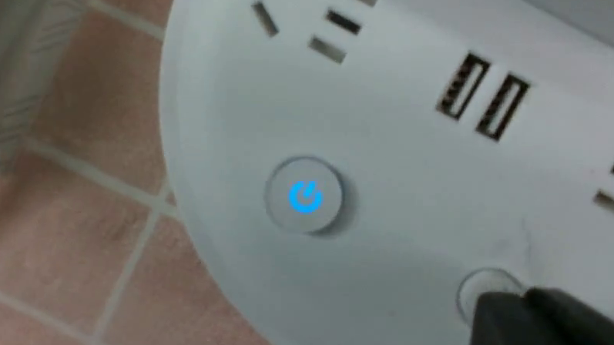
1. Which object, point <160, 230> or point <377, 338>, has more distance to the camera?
point <160, 230>
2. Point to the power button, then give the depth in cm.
<304, 197>, 15 cm
